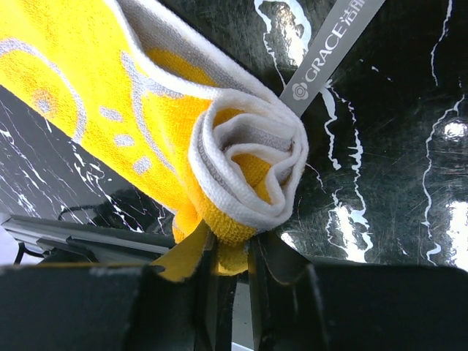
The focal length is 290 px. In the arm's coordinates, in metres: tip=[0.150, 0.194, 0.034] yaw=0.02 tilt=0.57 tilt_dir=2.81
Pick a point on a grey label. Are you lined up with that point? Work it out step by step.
Grey label: pixel (348, 18)
Going straight down, the gripper lands at: (256, 188)
Error right in the picture ≈ 0.032 m
Error up in the picture ≈ 0.089 m
Picture right, in the arm's axes = (cos(yaw), sin(yaw)) = (cos(0.02), sin(0.02)) = (1.000, 0.020)
Picture up, in the arm's axes = (-sin(yaw), cos(yaw)) = (-0.020, 1.000)
Move = error right × picture right + error up × picture up = 0.032 × (1.000, 0.020) + 0.089 × (-0.020, 1.000) = (0.030, 0.090) m
Target = tip + move = (0.150, 0.194) + (0.030, 0.090) = (0.180, 0.284) m
Distance to move = √(0.030² + 0.090²) = 0.095 m
Lined up (within 0.02 m)? 0.095 ≥ 0.02, so no
